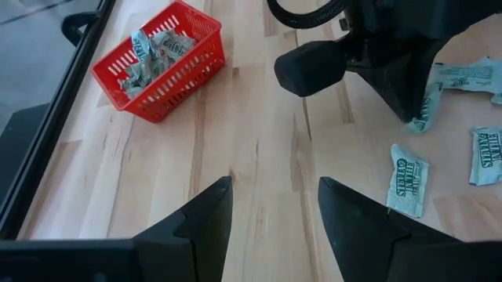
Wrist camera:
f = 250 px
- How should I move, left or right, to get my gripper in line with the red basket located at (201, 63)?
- That's left.
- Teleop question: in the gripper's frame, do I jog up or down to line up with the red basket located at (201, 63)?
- Move up.
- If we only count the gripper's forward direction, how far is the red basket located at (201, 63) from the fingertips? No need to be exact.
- 0.22 m.
